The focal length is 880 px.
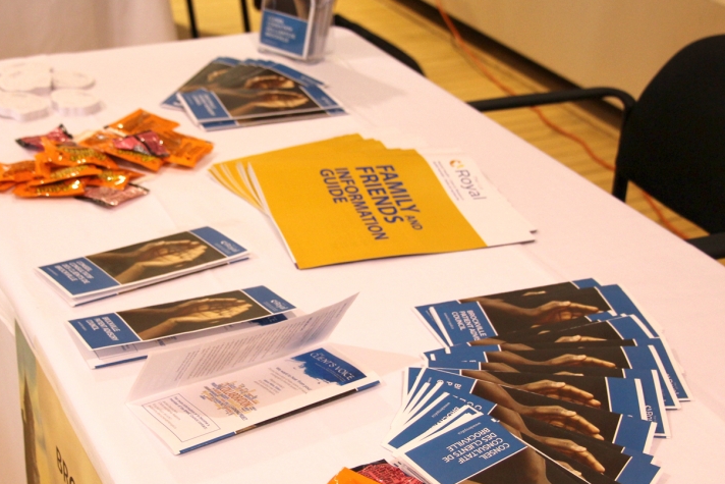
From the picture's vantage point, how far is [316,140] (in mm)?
1374

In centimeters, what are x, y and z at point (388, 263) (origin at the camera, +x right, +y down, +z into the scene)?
(3, 3, 109)

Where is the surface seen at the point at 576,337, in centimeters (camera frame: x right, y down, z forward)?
(23, 10, 95)

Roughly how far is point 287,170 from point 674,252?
20.5 inches

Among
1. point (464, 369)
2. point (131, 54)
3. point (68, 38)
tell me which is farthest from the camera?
point (68, 38)

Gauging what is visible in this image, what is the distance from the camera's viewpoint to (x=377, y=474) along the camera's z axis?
75 centimetres

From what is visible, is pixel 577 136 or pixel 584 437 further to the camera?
pixel 577 136

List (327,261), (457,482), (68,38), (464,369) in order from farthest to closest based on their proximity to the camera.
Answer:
(68,38) > (327,261) > (464,369) > (457,482)

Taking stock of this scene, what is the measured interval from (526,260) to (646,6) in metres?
2.38

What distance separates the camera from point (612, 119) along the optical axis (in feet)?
11.9

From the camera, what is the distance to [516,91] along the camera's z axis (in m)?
3.81

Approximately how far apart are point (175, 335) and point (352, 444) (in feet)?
0.71

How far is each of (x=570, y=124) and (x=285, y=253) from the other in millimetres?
2684

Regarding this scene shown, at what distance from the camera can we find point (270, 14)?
164 cm

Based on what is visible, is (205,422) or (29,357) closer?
(205,422)

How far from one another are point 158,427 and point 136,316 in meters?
0.16

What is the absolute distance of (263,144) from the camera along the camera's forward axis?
4.40 ft

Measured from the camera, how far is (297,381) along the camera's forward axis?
85 centimetres

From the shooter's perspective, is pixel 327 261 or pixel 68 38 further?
pixel 68 38

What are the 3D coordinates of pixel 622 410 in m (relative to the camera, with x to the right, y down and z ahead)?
(0.25, 0.16, 0.86)

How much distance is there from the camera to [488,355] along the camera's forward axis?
915 mm

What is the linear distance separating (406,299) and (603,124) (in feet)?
9.05

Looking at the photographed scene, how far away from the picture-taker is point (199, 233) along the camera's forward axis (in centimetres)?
107
